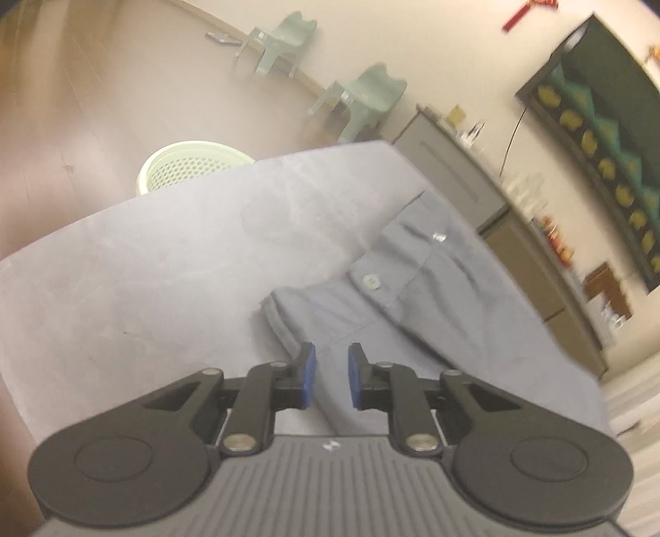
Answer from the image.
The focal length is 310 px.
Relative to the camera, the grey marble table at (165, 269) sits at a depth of 21 cm.
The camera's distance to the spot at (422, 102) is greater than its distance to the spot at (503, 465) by 147 cm.
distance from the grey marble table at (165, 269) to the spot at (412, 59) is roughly 186 cm
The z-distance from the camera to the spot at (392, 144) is 142 cm.
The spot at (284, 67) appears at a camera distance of 181 cm.
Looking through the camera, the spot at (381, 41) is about 144 cm away.
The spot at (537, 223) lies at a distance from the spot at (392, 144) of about 84 cm.
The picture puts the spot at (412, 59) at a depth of 141 cm.
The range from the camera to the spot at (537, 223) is 129 cm.
